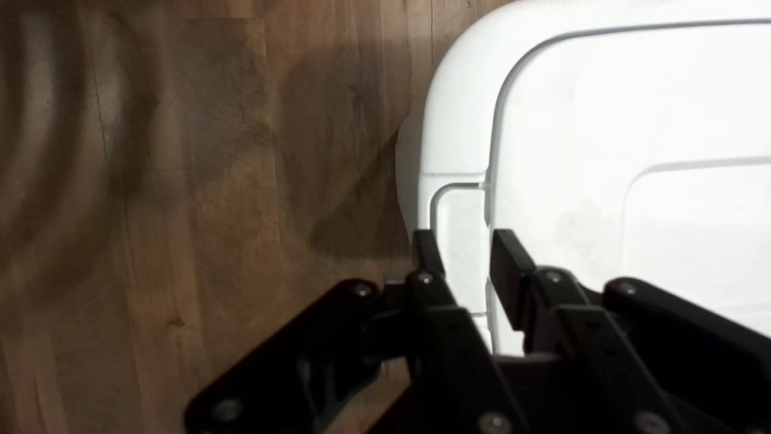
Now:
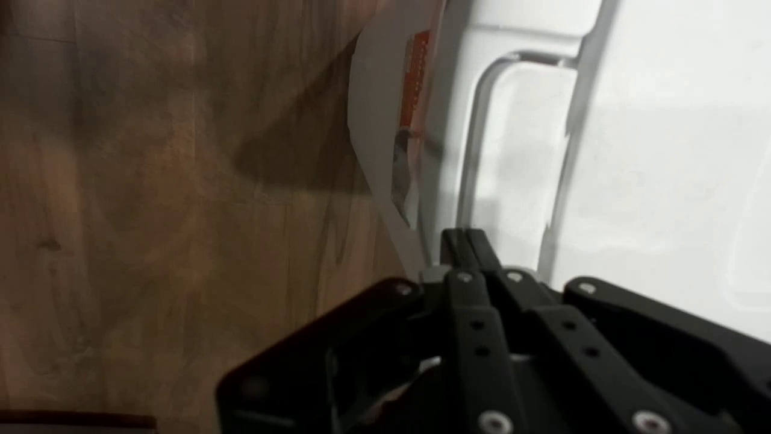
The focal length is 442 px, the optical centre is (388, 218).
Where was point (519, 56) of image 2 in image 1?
[451, 185]
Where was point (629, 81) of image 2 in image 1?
[516, 192]
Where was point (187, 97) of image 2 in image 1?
[270, 196]
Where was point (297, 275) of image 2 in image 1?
hidden
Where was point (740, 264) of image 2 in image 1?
hidden
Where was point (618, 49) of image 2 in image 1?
[505, 176]
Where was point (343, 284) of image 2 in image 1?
hidden
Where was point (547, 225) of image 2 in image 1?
[487, 280]
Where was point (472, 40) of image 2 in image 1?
[423, 182]
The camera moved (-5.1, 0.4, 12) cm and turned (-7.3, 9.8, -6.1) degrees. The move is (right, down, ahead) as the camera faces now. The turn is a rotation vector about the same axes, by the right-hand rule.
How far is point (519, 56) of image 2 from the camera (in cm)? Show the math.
In image 1: (451, 185)
Lens distortion: small
Without the rotation = (451, 185) rotated by (7.3, -9.8, 6.1) degrees = (382, 131)
Parallax in x = 382 - 519 = -137 px
Pixels from centre = 382 - 388 = -6 px
Depth = (focal length · move right - pixels from centre · move ahead) / parallax = (442 · (-5.1) - (-6) · 12) / (-137) = (-2254.2 - (-72)) / (-137) = -2182.2 / (-137) = 15.9 cm
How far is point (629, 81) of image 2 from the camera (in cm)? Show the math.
In image 1: (516, 192)
Lens distortion: small
Without the rotation = (516, 192) rotated by (7.3, -9.8, 6.1) degrees = (443, 146)
Parallax in x = 443 - 629 = -186 px
Pixels from centre = 443 - 388 = 55 px
Depth = (focal length · move right - pixels from centre · move ahead) / parallax = (442 · (-5.1) - 55 · 12) / (-186) = (-2254.2 - 660) / (-186) = -2914.2 / (-186) = 15.7 cm
